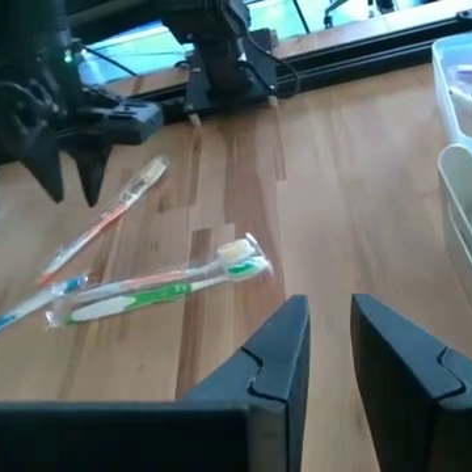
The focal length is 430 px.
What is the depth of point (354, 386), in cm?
28.5
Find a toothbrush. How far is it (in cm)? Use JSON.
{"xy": [253, 266], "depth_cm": 37.3}
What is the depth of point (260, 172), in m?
0.468
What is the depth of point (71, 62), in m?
0.340
